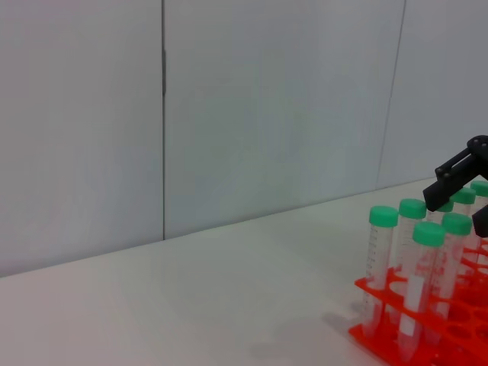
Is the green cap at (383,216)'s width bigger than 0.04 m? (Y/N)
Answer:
N
